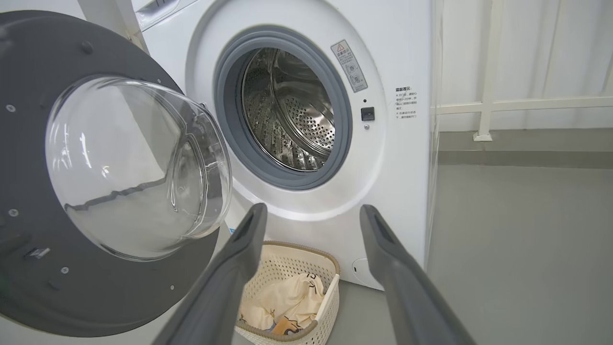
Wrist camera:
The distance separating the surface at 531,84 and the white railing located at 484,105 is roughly 18.2 cm.
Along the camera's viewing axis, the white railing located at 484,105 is 97.0 cm out.
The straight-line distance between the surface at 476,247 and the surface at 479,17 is 86.9 cm.
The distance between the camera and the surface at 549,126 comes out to 97.5 cm.
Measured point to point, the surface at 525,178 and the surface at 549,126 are 33.9 cm apart.
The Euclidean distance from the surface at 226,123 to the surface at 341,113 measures 27.6 cm.
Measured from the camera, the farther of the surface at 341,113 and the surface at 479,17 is the surface at 479,17.
